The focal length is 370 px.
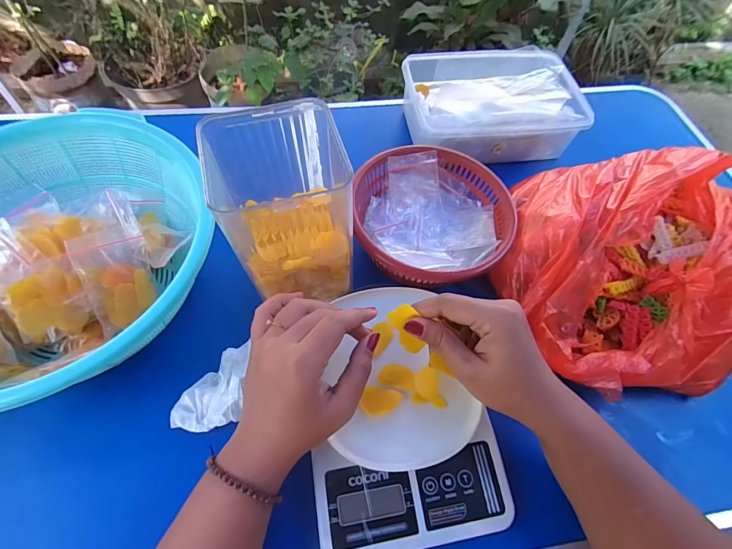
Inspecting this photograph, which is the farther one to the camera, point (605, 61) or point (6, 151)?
point (605, 61)

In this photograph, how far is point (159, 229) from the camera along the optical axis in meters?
0.408

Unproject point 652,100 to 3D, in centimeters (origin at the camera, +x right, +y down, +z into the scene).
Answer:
(47.3, -28.8, 61.9)

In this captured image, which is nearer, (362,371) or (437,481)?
(362,371)

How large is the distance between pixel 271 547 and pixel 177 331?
0.218 m

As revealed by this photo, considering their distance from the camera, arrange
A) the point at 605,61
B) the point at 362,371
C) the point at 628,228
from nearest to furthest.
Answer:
1. the point at 362,371
2. the point at 628,228
3. the point at 605,61

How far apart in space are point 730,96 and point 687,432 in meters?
2.156

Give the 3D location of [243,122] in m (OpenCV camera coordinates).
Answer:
(-0.098, -0.122, 0.302)

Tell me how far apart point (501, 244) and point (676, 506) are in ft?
0.816

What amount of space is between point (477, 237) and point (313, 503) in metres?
0.305

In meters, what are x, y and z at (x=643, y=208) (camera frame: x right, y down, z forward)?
(0.271, -0.064, 0.367)

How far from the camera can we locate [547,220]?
37.5 centimetres

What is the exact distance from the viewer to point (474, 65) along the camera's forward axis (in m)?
0.549

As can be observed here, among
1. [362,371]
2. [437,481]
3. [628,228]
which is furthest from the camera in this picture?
[628,228]

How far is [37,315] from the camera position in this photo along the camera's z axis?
1.059 feet

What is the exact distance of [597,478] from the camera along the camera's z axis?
27.0 cm

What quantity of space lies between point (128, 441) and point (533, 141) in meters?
0.581

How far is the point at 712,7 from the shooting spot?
1.660m

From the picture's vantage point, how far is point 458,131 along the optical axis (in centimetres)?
47.8

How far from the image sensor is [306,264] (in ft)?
1.083

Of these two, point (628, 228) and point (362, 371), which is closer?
point (362, 371)

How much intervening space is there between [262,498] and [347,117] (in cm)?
51.3

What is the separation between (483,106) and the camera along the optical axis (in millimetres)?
503
